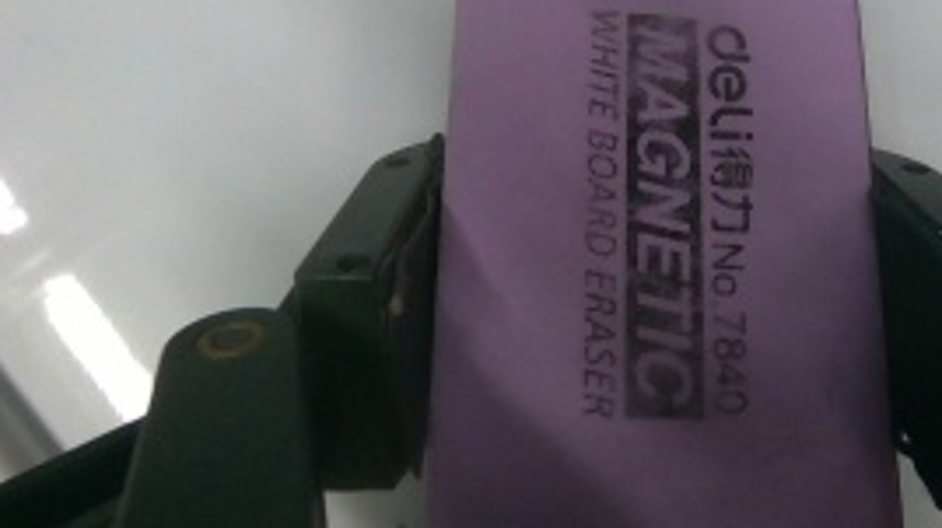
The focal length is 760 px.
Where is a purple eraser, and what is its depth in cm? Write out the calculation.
Location: (660, 452)
Edges: (446, 187), (866, 187)
Apparent span = 866 - 446 = 420 px
Real span ≈ 4.4 cm
Distance from the camera = focal length · real span / apparent span = 760 · 4.4 / 420 = 8.0 cm
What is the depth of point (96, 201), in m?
0.11
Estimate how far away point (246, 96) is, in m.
0.12
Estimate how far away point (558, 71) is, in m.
0.08
